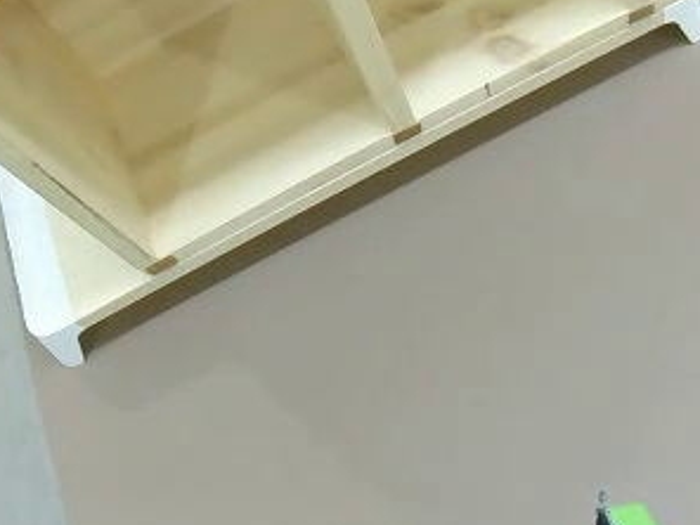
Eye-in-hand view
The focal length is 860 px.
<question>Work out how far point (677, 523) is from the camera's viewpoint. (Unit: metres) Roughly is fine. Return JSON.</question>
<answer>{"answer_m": 0.49}</answer>
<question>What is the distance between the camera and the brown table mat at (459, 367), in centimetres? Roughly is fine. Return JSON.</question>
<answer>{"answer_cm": 56}</answer>
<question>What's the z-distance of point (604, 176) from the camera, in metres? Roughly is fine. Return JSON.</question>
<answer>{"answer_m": 0.59}</answer>
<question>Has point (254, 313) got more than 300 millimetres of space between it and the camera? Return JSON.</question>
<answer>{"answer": true}</answer>
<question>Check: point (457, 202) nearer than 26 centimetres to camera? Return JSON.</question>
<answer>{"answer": false}</answer>
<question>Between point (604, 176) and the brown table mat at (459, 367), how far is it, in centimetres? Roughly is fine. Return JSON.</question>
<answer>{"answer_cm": 17}</answer>
